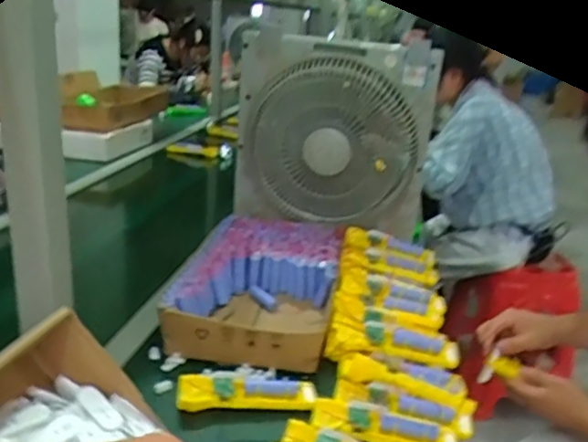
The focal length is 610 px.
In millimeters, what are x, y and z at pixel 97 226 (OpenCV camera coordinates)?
(-699, 21, 2173)

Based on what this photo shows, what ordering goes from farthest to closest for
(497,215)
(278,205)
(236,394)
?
(497,215) → (278,205) → (236,394)

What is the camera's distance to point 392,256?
104.7 cm

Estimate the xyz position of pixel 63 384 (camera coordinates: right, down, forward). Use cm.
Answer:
(-20.0, 14.1, 53.1)

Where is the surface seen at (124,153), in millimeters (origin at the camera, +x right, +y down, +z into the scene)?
(-540, -214, 1951)

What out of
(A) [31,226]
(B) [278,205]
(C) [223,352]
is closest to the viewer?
(A) [31,226]

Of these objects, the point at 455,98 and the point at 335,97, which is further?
the point at 455,98

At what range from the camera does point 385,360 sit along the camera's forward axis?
79.8 cm

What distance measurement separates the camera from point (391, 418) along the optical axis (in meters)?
0.691

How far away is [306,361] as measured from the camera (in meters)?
0.782

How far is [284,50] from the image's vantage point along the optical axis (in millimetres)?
1116

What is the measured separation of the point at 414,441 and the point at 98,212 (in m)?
1.712

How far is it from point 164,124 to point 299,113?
156.9 centimetres

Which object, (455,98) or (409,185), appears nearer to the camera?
(409,185)

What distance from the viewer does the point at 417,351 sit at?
811 mm

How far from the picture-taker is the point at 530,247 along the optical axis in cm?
209.9

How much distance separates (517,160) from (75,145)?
125.0 cm

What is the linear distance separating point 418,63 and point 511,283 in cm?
135.3

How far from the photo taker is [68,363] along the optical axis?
53.0 cm

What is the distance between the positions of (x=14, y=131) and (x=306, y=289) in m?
0.545

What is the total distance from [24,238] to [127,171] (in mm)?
1463

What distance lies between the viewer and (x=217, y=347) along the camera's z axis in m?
0.801

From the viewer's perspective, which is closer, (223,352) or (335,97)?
(223,352)
